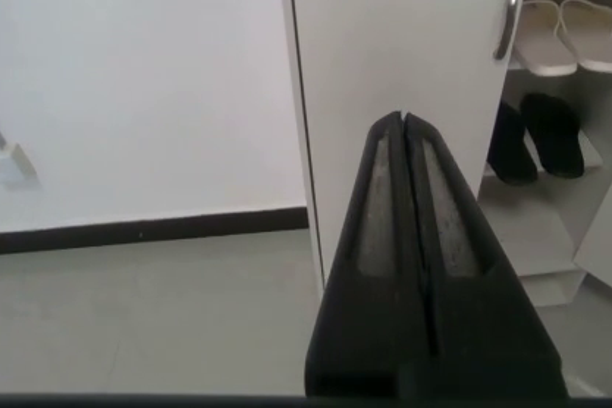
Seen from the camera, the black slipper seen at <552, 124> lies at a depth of 81.9 cm.
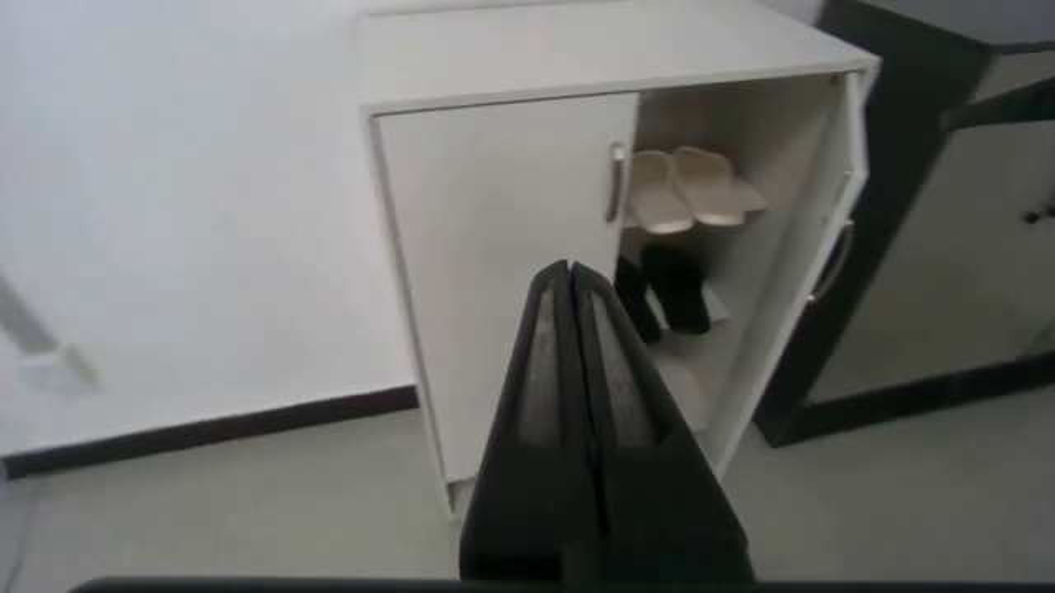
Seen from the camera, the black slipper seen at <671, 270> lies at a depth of 87.8 cm.
